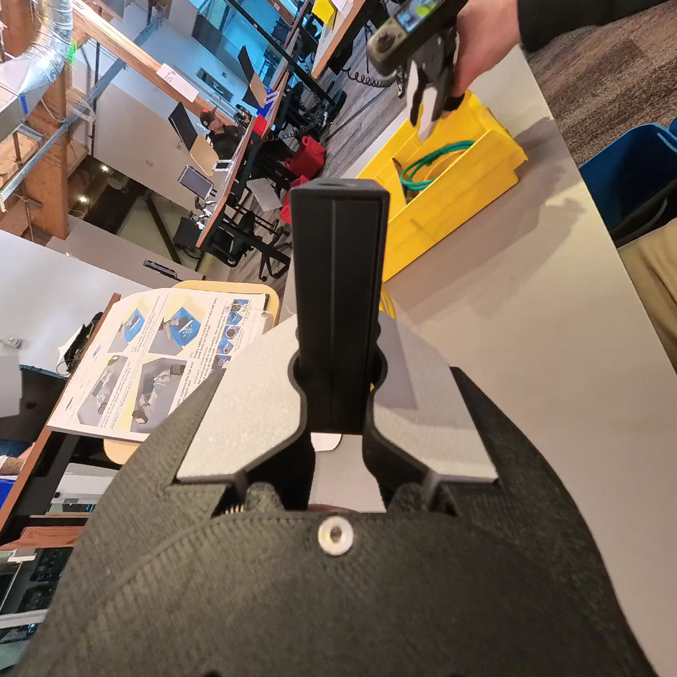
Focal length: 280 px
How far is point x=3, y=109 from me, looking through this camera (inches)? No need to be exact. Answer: 103 in.
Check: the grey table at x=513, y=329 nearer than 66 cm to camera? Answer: Yes.
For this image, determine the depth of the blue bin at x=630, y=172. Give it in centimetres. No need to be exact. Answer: 73 cm.
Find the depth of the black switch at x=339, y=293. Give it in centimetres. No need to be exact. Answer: 8 cm.
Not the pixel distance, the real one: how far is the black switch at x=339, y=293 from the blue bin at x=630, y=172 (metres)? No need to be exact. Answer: 1.07 m.
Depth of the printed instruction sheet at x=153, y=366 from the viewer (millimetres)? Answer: 497 mm.
